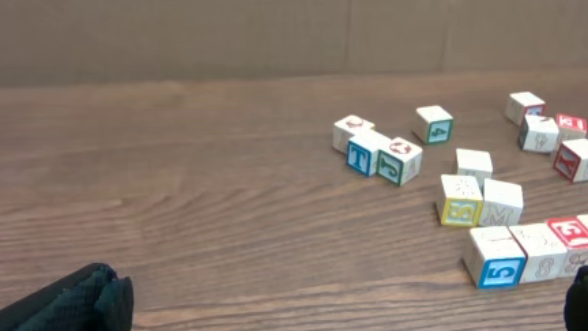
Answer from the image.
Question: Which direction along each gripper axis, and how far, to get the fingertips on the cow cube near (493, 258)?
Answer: Shift 4.3 inches right, 5.3 inches down and 6.3 inches forward.

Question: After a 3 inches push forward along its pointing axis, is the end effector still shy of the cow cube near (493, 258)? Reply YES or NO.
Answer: YES

